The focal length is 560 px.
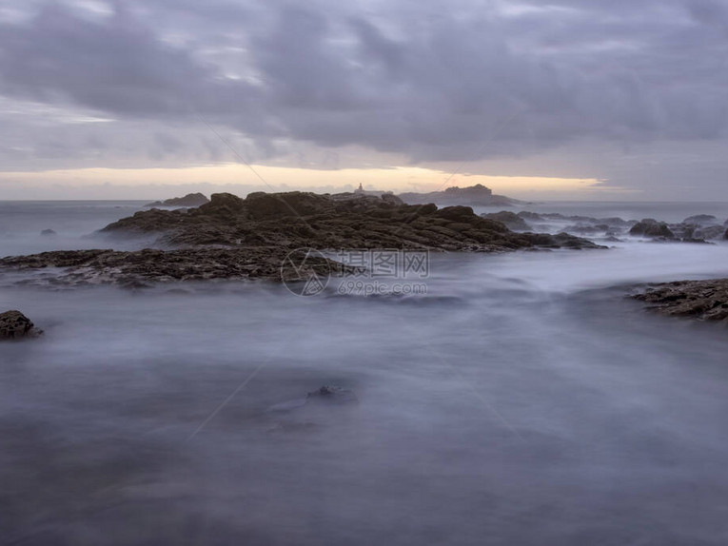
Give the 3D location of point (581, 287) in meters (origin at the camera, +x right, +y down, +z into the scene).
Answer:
(5.68, 0.38, 14.67)

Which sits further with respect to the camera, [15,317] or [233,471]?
[15,317]

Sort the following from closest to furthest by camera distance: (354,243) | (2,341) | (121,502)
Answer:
(121,502) → (2,341) → (354,243)

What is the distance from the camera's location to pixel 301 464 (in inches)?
202

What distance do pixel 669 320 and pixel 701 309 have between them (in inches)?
25.2

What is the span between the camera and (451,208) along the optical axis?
26641mm

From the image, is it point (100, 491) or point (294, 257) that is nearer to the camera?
point (100, 491)

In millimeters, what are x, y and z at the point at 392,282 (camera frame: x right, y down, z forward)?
(776, 245, 15232)

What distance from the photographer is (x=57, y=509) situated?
431 centimetres

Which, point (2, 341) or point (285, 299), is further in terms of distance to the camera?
point (285, 299)

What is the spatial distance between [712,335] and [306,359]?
6765mm

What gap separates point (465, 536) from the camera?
4.20 metres

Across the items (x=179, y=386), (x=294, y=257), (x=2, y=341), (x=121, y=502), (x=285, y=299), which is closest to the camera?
(x=121, y=502)

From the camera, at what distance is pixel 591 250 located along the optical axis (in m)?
24.4

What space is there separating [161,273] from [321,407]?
351 inches

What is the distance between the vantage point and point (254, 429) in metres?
5.92

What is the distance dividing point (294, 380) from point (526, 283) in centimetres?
969

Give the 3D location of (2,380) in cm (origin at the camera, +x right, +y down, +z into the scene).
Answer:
(-470, 140, 720)

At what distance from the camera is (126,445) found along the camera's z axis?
17.9ft

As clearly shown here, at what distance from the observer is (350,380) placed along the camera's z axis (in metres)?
7.92

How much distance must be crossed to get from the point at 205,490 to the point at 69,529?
1014 mm

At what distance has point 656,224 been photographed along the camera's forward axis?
32908 mm

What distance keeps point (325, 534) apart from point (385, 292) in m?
9.74
